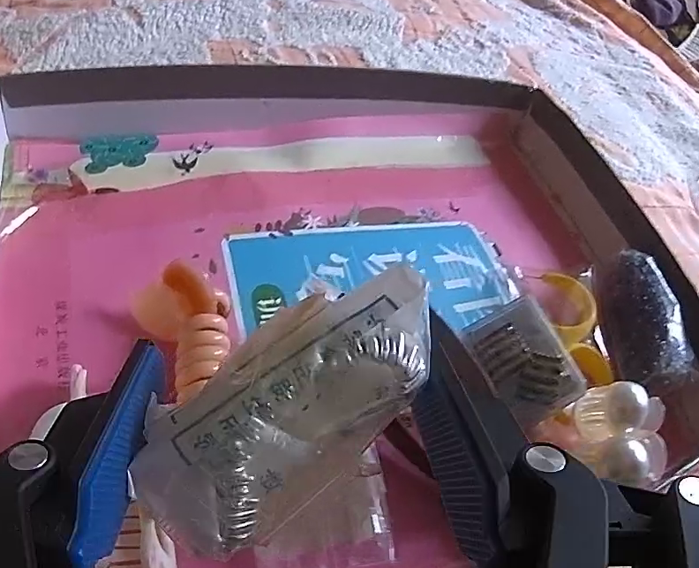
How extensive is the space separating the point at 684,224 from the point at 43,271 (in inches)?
14.75

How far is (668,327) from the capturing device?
0.21 m

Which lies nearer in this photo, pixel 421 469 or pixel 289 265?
pixel 421 469

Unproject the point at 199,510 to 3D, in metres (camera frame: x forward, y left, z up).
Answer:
(0.088, 0.025, -0.041)

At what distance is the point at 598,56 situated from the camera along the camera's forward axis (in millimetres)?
487

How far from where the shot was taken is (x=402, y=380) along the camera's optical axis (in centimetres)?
10.3

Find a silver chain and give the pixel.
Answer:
(311, 392)

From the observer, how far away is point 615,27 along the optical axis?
21.57 inches

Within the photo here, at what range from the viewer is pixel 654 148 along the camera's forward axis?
0.38 metres

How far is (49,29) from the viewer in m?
0.27

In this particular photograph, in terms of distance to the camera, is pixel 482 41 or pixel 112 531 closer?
pixel 112 531

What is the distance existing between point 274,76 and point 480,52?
226 mm

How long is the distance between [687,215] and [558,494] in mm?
339

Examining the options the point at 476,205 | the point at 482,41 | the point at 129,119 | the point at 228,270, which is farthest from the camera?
the point at 482,41

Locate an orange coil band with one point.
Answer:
(201, 330)

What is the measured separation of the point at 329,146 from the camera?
0.875ft

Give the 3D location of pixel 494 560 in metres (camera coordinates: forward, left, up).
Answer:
(0.070, -0.022, -0.040)

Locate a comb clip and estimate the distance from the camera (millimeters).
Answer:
(528, 366), 185 millimeters

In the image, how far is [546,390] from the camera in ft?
0.60

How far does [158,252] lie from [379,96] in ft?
0.47
